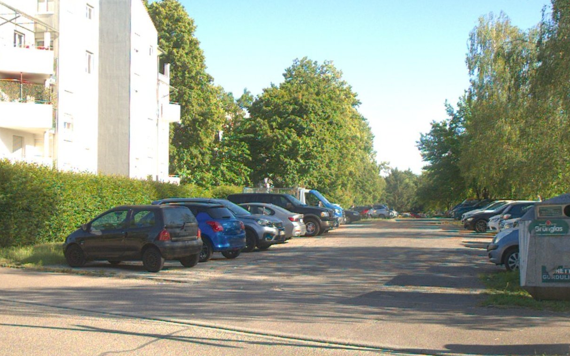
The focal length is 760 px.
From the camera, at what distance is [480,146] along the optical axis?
5079 centimetres

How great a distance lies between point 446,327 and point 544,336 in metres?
1.32

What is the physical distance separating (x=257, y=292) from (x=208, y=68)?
205 feet

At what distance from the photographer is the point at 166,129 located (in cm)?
6359

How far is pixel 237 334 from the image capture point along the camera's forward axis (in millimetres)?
9995

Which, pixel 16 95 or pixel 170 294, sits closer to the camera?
pixel 170 294

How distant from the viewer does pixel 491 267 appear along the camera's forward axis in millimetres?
17356

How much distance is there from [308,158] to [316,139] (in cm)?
202

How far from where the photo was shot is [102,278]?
15.7m

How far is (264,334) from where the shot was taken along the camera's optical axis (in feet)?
32.8

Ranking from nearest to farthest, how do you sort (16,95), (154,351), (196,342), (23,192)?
(154,351), (196,342), (23,192), (16,95)

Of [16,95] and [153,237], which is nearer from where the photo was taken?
[153,237]

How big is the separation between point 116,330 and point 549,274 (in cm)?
638

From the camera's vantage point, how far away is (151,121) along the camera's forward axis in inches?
2226

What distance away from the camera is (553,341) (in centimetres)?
884

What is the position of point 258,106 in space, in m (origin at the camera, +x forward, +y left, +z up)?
(79.42, 2.77, 7.16)

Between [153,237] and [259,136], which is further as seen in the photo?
[259,136]

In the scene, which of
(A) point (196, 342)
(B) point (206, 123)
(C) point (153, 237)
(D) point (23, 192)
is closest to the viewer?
(A) point (196, 342)

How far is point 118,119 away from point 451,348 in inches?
1811

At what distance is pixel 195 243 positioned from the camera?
17.7 meters

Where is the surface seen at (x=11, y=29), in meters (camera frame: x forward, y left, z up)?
(40.39, 14.60, 7.54)

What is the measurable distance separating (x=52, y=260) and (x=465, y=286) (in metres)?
10.2

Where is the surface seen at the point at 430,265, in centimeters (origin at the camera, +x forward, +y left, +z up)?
(1739, -333, -192)
